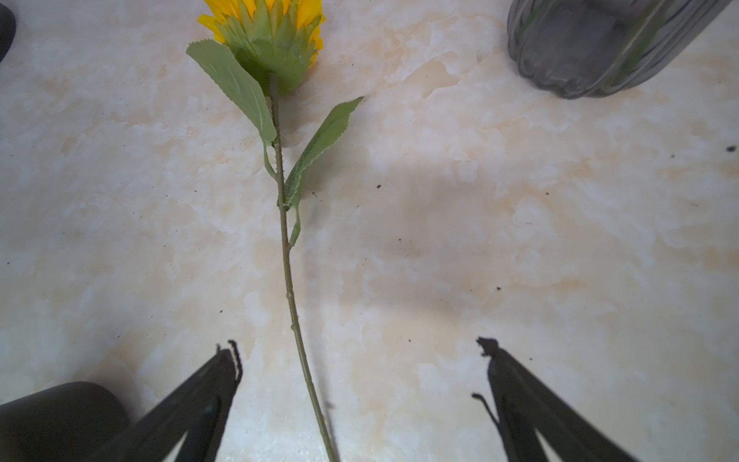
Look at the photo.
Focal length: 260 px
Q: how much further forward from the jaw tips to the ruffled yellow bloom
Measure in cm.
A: 13 cm
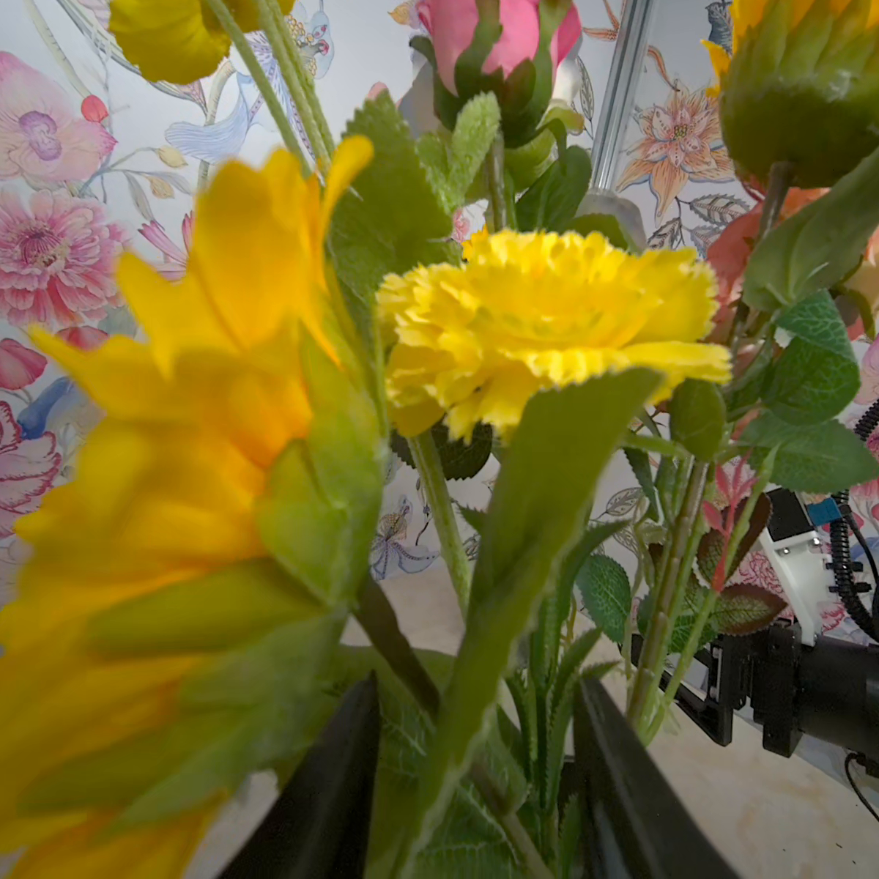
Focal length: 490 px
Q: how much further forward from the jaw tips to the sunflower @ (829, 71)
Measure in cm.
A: 11 cm
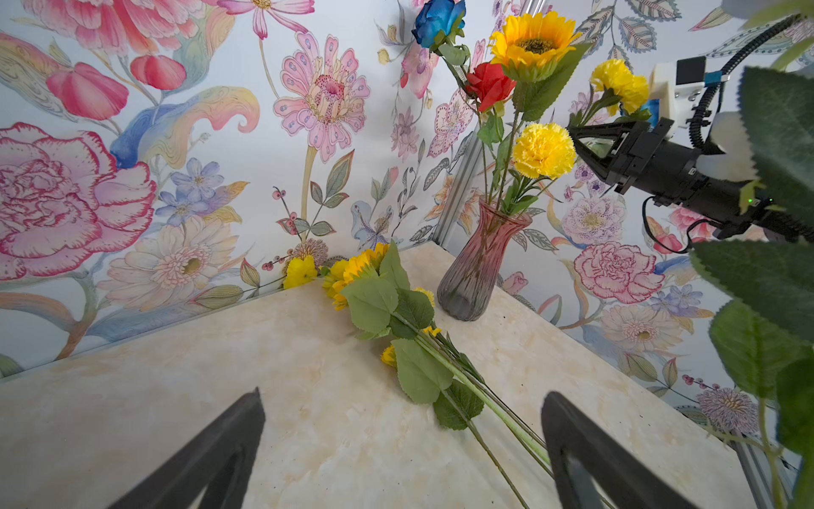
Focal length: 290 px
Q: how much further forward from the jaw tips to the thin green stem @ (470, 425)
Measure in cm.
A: 16 cm
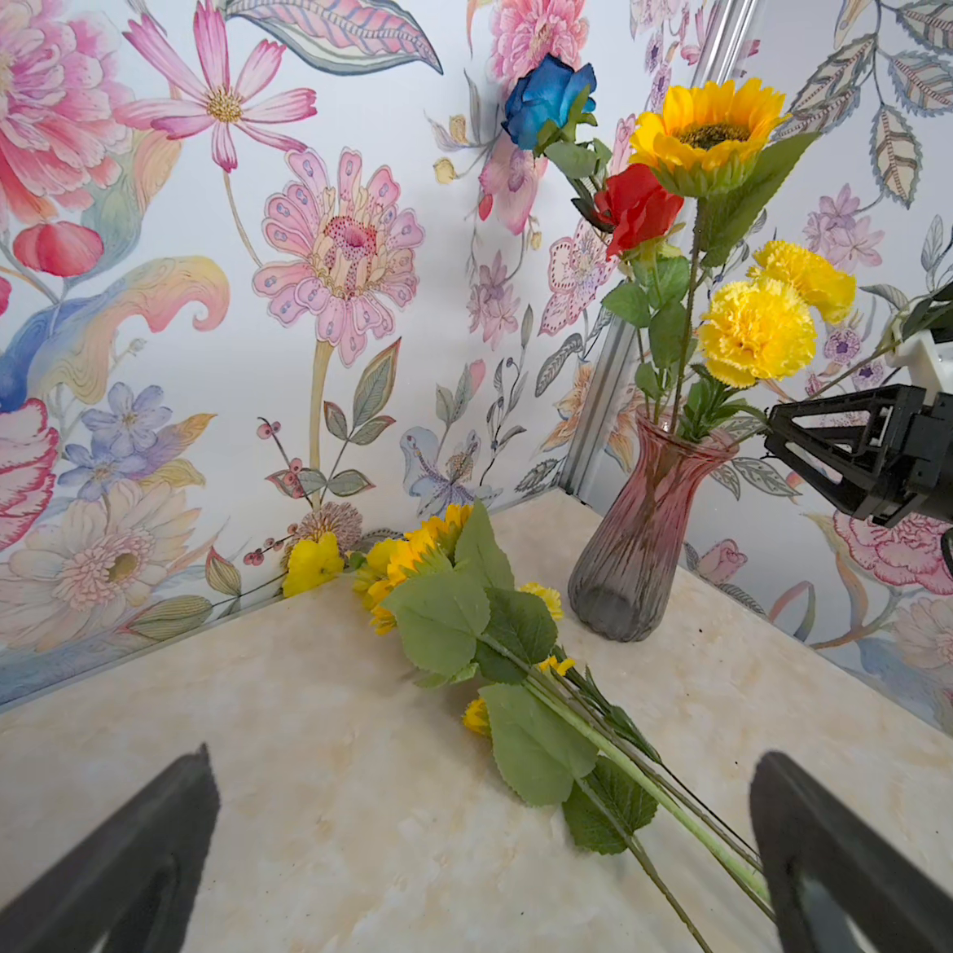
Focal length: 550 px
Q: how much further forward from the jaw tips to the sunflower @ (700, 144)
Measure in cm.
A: 32 cm
